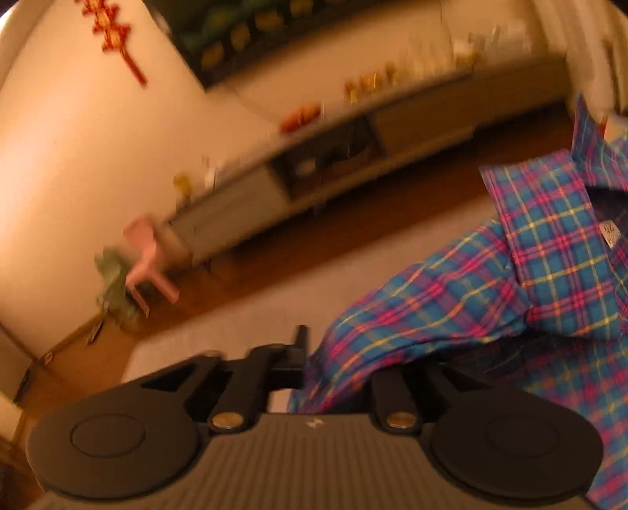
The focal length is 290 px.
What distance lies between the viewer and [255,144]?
4.769 feet

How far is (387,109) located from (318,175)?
492 millimetres

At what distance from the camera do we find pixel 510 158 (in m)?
1.108

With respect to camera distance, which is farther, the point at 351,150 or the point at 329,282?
the point at 351,150

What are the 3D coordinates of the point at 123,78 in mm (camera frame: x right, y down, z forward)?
(-1129, -1105, 1143)

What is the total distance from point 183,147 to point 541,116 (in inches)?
82.29

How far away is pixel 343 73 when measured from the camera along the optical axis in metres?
1.227

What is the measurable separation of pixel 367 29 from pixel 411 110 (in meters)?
0.541

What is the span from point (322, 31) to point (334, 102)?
0.396m

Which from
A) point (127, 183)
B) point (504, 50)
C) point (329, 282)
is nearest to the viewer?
point (329, 282)

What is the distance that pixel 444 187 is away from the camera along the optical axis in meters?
1.203

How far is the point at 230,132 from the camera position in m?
1.407

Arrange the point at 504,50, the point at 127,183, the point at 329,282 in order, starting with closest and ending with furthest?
the point at 329,282
the point at 504,50
the point at 127,183

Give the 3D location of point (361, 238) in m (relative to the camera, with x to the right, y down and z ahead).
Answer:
(0.188, -0.123, 1.228)

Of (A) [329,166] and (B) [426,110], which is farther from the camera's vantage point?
(A) [329,166]

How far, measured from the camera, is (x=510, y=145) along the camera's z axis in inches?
45.87

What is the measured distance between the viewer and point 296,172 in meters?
1.448

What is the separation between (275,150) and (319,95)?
392 mm

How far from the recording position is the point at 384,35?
1.085 metres

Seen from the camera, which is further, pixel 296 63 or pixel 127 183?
pixel 127 183

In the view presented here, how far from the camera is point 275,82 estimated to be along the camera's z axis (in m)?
1.249

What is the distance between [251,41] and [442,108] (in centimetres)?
92.9

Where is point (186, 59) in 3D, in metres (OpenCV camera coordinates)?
(-0.648, -1.036, 1.063)
